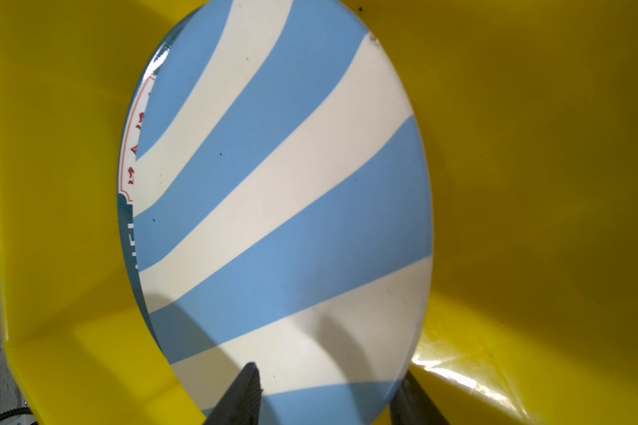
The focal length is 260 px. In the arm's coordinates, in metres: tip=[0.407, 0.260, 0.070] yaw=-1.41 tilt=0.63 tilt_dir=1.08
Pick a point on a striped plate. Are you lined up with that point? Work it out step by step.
Striped plate: at (280, 225)
Spot straight below the gripper: (325, 370)
Gap right in the picture ~ -0.025 m
Gap up in the picture ~ 0.050 m
Picture right, in the arm's axes = (cos(yaw), sin(yaw)) = (cos(-1.41), sin(-1.41)) = (0.160, -0.987)
Picture up, in the arm's axes = (-sin(yaw), cos(yaw)) = (0.987, 0.160)
Move = gap right * picture right + gap up * picture up = -0.025 * (0.160, -0.987) + 0.050 * (0.987, 0.160) = (0.045, 0.033) m
Target = tip + move = (0.407, 0.260) + (0.045, 0.033) = (0.452, 0.293) m
Distance to move = sqrt(0.045**2 + 0.033**2) = 0.056 m
Lined up (within 0.02 m)? 0.056 >= 0.02, so no
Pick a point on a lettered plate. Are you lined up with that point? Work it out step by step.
Lettered plate: at (128, 169)
Spot straight below the gripper: (325, 370)
Gap right in the picture ~ -0.163 m
Gap up in the picture ~ 0.079 m
Picture right, in the arm's axes = (cos(yaw), sin(yaw)) = (cos(-1.41), sin(-1.41)) = (0.160, -0.987)
Picture up, in the arm's axes = (-sin(yaw), cos(yaw)) = (0.987, 0.160)
Move = gap right * picture right + gap up * picture up = -0.163 * (0.160, -0.987) + 0.079 * (0.987, 0.160) = (0.052, 0.174) m
Target = tip + move = (0.407, 0.260) + (0.052, 0.174) = (0.459, 0.434) m
Distance to move = sqrt(0.052**2 + 0.174**2) = 0.182 m
Lined up (within 0.02 m)? 0.182 >= 0.02, so no
